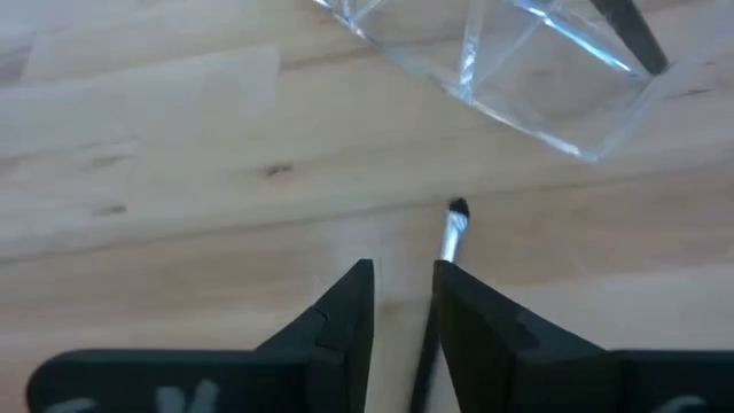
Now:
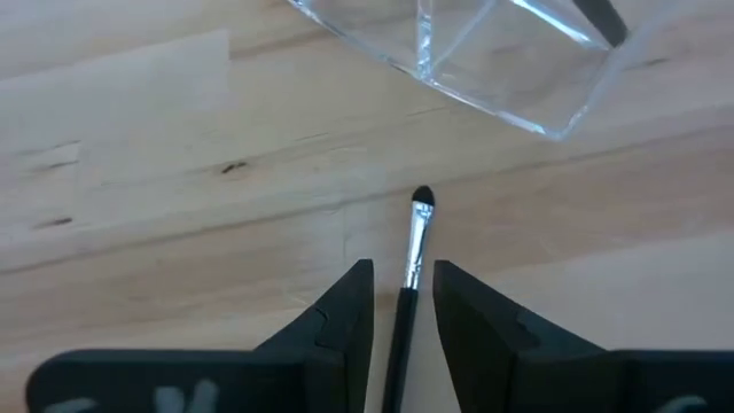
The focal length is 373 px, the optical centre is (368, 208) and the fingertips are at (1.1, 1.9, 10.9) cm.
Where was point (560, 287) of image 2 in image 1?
[587, 303]
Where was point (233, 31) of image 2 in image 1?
[283, 46]
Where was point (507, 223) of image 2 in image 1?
[539, 238]
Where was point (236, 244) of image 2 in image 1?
[273, 243]
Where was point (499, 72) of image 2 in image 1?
[538, 94]
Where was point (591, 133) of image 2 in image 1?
[627, 157]
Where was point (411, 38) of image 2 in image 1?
[454, 58]
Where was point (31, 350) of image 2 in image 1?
[75, 330]
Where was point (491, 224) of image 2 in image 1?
[523, 238]
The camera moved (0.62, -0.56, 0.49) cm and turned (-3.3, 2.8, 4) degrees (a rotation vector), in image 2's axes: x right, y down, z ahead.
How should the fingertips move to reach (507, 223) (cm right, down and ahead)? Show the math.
In image 1: (539, 238)
Lens distortion: small
Without the rotation = (539, 238) rotated by (3.3, -2.8, -4) degrees = (518, 205)
Shift in y = 205 - 223 = -18 px
Pixels from centre = 205 - 208 = -3 px
Depth = (focal length × move down - pixels from centre × move ahead) / shift = (373 × (-0.56) - (-3) × 0.49) / (-18) = (-208.88 - (-1.47)) / (-18) = -207.41 / (-18) = 11.5 cm
Right of the camera = (x - centre x) × depth / focal length = (507 - 368) × 11.5 / 373 = 4.3 cm
Down from the camera = (y - centre y) × depth / focal length = (223 - 208) × 11.5 / 373 = 0.5 cm
Offset = (right, down, depth) - fingertips = (4.3, 0.5, 11.5) - (1.1, 1.9, 10.9) = (3.2, -1.4, 0.6) cm
Is that point where the fingertips would close? maybe
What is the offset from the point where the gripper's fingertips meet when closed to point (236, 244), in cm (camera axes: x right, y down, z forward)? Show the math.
In image 1: (273, 243)
Lens distortion: small
Without the rotation = (273, 243) rotated by (3.3, -2.8, -4) degrees = (256, 229)
Shift in x = 256 - 236 = 20 px
Pixels from centre = 256 - 368 = -112 px
Depth = (focal length × move right - pixels from centre × move ahead) / shift = (373 × 0.62 - (-112) × 0.49) / 20 = (231.26 - (-54.88)) / 20 = 286.14 / 20 = 14.3 cm
Right of the camera = (x - centre x) × depth / focal length = (236 - 368) × 14.3 / 373 = -5.1 cm
Down from the camera = (y - centre y) × depth / focal length = (244 - 208) × 14.3 / 373 = 1.4 cm
Offset = (right, down, depth) - fingertips = (-5.1, 1.4, 14.3) - (1.1, 1.9, 10.9) = (-6.2, -0.5, 3.4) cm
Is that point where the fingertips would close? no
